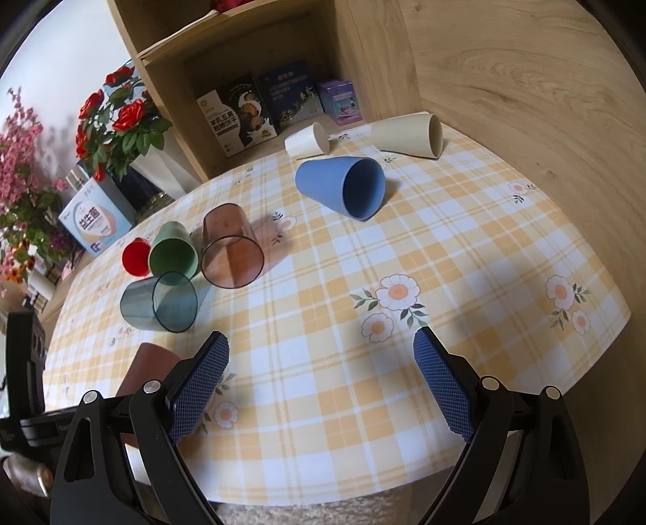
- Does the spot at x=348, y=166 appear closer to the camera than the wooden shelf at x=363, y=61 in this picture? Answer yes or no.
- yes
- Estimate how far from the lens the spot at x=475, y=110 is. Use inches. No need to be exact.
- Measured from the camera, the spot at x=475, y=110 is 12 inches away.
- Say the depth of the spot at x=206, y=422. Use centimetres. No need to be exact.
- From where the picture was taken, the spot at x=206, y=422 is about 19 centimetres away.
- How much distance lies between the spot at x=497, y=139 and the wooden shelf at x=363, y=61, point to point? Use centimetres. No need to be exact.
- The distance from the spot at x=497, y=139 to the wooden shelf at x=363, y=61 is 32 centimetres.
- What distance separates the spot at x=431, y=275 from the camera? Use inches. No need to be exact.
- The estimated depth of the spot at x=431, y=275 from the camera is 9 inches.
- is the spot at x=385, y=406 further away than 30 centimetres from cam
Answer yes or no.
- no
